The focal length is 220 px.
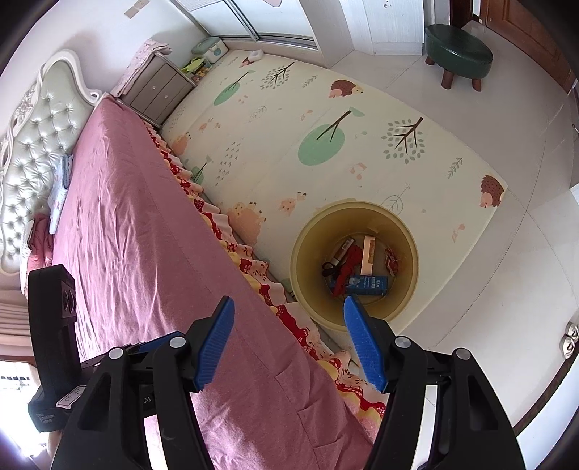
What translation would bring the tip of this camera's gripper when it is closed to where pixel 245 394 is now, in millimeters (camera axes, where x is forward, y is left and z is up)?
(123, 62, -176)

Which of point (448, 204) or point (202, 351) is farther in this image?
point (448, 204)

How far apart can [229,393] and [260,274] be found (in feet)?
1.454

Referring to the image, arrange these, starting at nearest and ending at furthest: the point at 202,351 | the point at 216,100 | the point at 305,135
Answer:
the point at 202,351 → the point at 305,135 → the point at 216,100

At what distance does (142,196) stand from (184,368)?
1.735 ft

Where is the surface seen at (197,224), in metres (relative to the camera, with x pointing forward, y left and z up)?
(0.552, 0.241, 0.049)

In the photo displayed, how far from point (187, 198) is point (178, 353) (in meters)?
0.655

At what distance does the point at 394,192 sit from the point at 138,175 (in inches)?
31.94

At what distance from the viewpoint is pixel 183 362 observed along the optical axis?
67 millimetres

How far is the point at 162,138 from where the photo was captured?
1225mm

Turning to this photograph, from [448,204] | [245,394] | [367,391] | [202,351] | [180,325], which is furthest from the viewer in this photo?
[448,204]

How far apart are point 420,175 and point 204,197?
90.8 centimetres

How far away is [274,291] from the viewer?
62.7cm

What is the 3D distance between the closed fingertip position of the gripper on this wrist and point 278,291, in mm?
525

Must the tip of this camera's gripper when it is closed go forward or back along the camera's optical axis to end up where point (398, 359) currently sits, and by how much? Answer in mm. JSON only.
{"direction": "back", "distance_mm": 62}

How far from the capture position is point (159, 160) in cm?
71.7

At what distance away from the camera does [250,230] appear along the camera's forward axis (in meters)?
0.851

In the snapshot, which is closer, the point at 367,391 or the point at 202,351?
the point at 202,351

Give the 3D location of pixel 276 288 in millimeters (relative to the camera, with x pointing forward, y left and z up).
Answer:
(642, 35, -135)

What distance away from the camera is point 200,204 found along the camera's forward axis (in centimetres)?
72.8

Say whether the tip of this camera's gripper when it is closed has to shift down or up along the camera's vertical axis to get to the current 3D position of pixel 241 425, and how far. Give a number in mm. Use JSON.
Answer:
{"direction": "down", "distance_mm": 211}

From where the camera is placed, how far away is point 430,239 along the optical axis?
616 mm

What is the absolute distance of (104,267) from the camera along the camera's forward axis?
403 millimetres

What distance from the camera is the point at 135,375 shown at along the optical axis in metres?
0.059

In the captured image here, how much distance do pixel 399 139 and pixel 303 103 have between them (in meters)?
0.460

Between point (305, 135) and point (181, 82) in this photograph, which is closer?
point (305, 135)

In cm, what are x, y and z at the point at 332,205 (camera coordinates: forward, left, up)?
(47.2, -9.5, 8.1)
